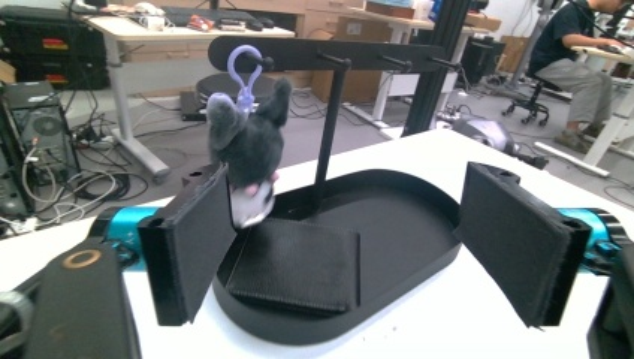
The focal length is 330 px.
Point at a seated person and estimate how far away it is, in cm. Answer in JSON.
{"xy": [576, 66], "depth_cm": 258.6}
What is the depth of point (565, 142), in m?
2.593
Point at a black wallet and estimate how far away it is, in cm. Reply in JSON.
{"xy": [295, 265], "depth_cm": 30.4}
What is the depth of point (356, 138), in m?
2.177
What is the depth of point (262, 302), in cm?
26.4
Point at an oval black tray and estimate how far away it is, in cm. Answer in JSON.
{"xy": [419, 247], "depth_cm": 36.2}
